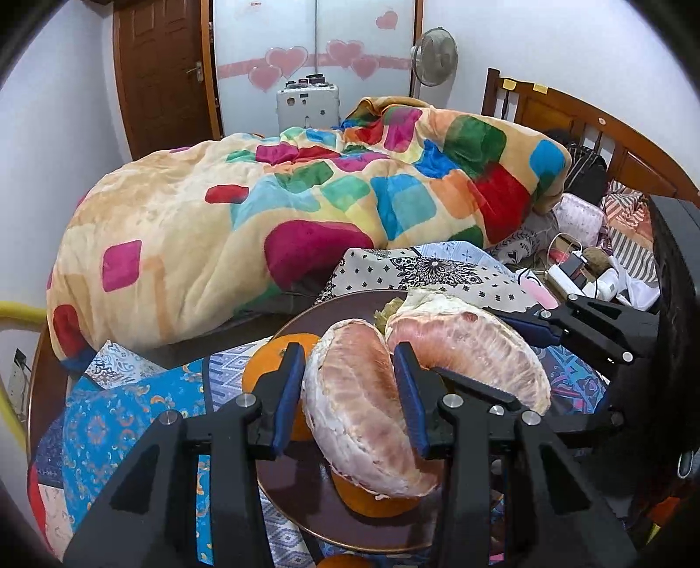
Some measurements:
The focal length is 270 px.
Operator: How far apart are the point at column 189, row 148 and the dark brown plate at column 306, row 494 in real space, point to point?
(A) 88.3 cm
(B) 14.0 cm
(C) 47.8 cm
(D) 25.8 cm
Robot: A
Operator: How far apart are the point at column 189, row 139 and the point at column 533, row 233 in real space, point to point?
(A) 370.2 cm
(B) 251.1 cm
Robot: B
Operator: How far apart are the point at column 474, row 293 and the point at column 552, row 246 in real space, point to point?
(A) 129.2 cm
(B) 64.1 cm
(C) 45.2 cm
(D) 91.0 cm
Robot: B
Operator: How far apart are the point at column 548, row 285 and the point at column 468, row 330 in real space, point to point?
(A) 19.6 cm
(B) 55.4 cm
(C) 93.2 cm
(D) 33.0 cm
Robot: B
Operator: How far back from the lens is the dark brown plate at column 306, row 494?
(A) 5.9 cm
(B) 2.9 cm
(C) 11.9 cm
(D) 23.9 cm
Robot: C
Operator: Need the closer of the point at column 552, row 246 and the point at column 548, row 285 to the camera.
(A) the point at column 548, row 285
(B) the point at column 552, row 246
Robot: A
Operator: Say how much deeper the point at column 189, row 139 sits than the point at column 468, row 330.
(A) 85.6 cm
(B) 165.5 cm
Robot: B
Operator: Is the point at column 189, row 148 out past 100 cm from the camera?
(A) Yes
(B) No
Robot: B
